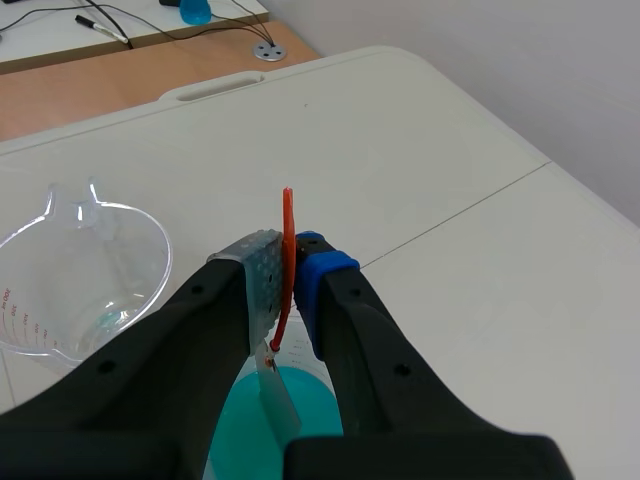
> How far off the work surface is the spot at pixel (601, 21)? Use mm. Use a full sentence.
Measured up from the work surface, the spot at pixel (601, 21) is at 94 mm.
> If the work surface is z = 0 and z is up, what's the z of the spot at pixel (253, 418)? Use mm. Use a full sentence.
Measured up from the work surface, the spot at pixel (253, 418) is at 24 mm.
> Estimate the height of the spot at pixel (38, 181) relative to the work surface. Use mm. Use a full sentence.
Measured up from the work surface, the spot at pixel (38, 181) is at 0 mm.
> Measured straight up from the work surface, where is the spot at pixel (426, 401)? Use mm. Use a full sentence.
Measured up from the work surface, the spot at pixel (426, 401) is at 216 mm.
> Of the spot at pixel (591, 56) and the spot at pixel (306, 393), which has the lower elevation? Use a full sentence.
The one that's lower is the spot at pixel (306, 393).
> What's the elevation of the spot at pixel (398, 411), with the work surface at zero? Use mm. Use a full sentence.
Relative to the work surface, the height of the spot at pixel (398, 411) is 216 mm.
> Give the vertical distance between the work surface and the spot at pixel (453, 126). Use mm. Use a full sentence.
Relative to the work surface, the height of the spot at pixel (453, 126) is 0 mm.
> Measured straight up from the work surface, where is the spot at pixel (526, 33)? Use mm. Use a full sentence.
Measured up from the work surface, the spot at pixel (526, 33) is at 43 mm.
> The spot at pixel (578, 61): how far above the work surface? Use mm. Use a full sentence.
Relative to the work surface, the height of the spot at pixel (578, 61) is 49 mm.
